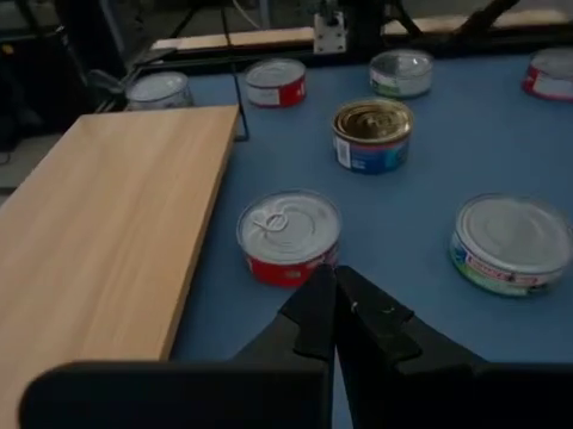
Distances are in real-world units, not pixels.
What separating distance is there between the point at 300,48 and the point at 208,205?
15.95 inches

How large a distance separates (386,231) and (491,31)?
44.0 centimetres

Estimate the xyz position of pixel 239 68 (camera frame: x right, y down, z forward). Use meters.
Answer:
(-0.074, -0.231, 0.615)

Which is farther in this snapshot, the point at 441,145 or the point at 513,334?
the point at 441,145

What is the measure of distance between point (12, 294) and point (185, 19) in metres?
3.376

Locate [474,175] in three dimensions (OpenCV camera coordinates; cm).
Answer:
(18.9, -3.9, 38.0)

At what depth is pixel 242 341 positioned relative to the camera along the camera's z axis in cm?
28.0

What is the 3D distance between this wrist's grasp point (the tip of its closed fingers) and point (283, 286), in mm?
205

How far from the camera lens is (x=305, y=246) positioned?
30.0 cm

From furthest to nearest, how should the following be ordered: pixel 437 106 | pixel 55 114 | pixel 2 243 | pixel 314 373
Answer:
pixel 55 114 > pixel 437 106 > pixel 2 243 > pixel 314 373

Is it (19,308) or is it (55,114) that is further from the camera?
(55,114)

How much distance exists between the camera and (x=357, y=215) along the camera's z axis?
1.182ft

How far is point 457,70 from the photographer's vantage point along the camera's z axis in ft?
1.772

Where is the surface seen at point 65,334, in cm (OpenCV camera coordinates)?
(-14.0, 7.6, 24.8)

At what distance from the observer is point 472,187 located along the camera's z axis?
0.369m

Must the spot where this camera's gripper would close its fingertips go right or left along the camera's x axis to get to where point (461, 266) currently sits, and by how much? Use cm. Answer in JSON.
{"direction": "right", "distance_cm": 12.1}

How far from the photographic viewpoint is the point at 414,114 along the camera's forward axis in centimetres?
47.1

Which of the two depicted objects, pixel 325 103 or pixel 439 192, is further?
pixel 325 103

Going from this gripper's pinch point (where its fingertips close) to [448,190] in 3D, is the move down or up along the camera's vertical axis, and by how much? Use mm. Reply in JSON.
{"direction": "up", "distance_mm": 44}

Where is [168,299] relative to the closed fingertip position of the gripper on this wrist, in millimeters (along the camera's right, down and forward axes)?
(-93, 37, 152)

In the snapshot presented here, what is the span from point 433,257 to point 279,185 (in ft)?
0.557

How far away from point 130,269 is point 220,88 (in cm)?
37.4

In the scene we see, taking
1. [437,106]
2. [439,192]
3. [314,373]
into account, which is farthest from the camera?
[437,106]

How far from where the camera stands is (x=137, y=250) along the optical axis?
298mm

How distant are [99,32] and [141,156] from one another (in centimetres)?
110.2

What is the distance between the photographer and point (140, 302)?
26.2 cm

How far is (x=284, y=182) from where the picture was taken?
40.6 centimetres
